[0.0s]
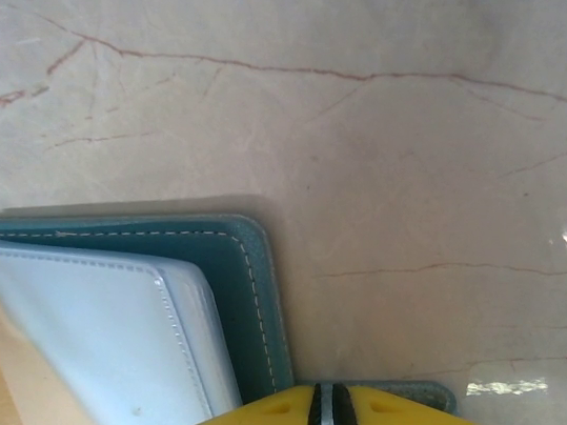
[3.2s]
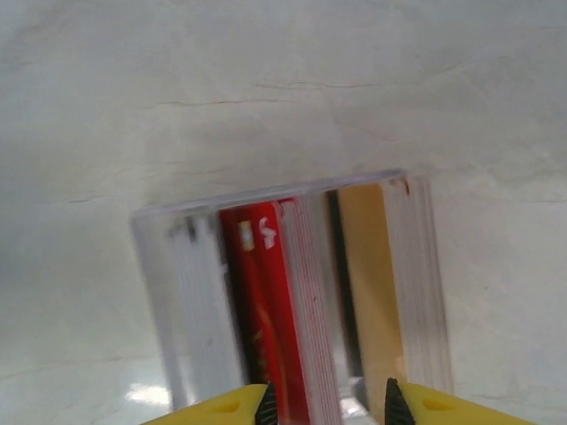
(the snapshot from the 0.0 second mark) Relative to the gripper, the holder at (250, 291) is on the left.
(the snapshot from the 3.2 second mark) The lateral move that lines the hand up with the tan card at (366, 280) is 1.1 cm right.
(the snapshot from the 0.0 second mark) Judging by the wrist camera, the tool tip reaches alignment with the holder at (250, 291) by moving up.
